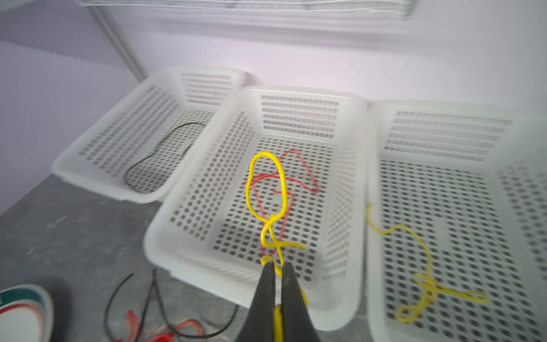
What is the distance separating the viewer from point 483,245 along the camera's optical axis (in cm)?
28.4

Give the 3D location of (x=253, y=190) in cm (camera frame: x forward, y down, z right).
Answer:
(38.2, 4.9, -4.4)

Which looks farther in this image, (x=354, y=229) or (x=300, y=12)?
(x=300, y=12)

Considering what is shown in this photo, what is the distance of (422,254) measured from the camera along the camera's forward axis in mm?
287

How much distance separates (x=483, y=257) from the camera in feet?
0.90

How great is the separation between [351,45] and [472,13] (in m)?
0.16

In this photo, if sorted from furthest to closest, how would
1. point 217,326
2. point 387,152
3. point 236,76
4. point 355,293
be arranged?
point 236,76
point 387,152
point 217,326
point 355,293

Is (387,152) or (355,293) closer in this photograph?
(355,293)

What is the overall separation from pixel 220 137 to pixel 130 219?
24.5 centimetres

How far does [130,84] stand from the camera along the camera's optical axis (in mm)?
661

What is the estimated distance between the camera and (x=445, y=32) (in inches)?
11.19

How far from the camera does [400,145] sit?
1.223 ft

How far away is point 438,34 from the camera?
28.8 centimetres

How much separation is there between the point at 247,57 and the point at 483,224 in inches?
20.96

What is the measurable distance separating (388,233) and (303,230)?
0.442 ft

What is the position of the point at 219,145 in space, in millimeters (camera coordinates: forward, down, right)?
(356, -33, -105)

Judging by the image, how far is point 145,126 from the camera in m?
0.49

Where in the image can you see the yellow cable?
(271, 218)
